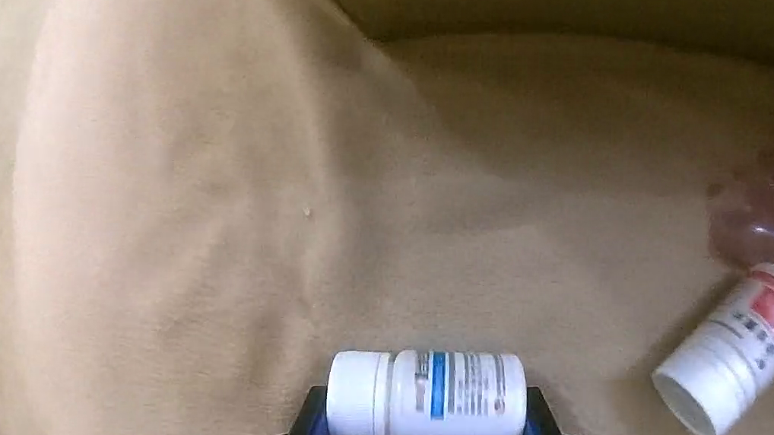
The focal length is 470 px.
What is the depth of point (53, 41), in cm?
14.8
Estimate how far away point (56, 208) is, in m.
0.140
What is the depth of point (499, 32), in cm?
12.6
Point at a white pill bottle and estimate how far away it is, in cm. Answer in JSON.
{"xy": [410, 401], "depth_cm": 10.2}
